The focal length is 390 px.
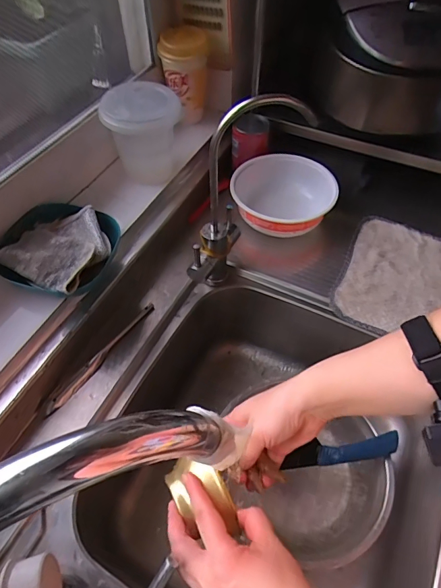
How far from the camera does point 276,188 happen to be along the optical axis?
0.718m

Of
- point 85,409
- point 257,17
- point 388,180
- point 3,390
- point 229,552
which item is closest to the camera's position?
point 229,552

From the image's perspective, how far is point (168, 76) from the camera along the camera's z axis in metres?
0.673

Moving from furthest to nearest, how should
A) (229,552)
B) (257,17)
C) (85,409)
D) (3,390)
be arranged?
(257,17) > (85,409) > (3,390) > (229,552)

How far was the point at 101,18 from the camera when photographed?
2.430ft

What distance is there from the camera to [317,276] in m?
0.622

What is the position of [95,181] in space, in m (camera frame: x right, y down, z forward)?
(-0.205, -0.184, 0.643)

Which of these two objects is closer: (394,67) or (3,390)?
(3,390)

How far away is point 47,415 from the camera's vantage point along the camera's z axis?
48.4 cm

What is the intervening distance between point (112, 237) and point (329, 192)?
0.356 meters

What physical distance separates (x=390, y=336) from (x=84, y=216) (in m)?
0.407

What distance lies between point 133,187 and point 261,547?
1.736 feet

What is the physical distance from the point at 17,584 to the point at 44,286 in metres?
0.309

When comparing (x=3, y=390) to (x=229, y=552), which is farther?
(x=3, y=390)

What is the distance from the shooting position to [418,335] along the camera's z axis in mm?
327

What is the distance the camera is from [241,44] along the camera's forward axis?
2.192ft

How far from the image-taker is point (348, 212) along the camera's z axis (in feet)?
2.646

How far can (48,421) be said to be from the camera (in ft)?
1.593

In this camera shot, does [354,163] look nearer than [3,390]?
No

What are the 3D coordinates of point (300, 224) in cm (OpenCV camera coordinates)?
(12.5, -10.9, 61.5)

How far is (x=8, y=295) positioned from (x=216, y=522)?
1.327 ft

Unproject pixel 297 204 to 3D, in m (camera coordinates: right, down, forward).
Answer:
(0.139, -0.160, 0.706)

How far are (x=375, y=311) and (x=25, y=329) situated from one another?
1.578 feet
